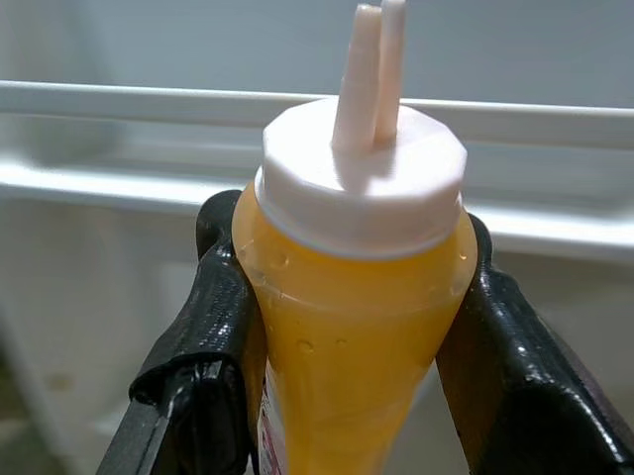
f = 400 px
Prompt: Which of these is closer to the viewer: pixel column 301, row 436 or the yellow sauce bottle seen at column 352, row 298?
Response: The closer one is the yellow sauce bottle seen at column 352, row 298.

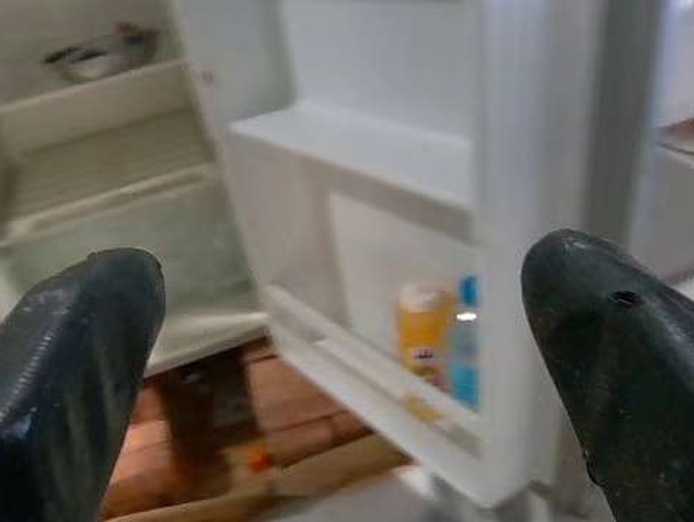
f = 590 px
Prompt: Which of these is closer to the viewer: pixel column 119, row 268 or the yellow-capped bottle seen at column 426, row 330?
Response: The closer one is pixel column 119, row 268.

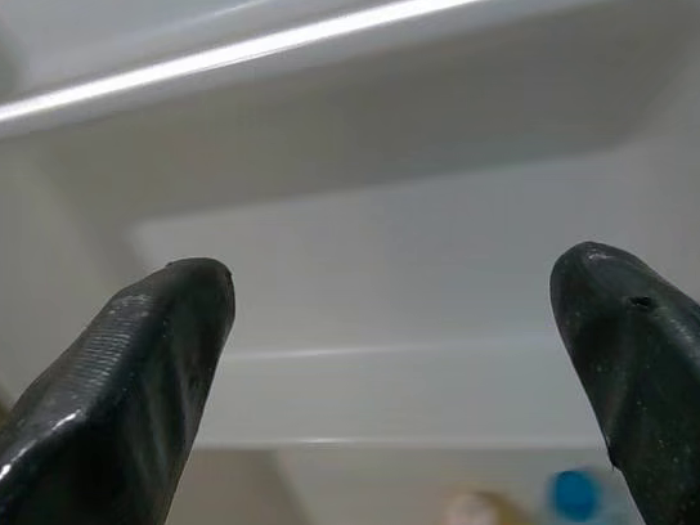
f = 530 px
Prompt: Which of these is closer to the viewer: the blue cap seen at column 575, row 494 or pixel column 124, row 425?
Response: The closer one is pixel column 124, row 425.

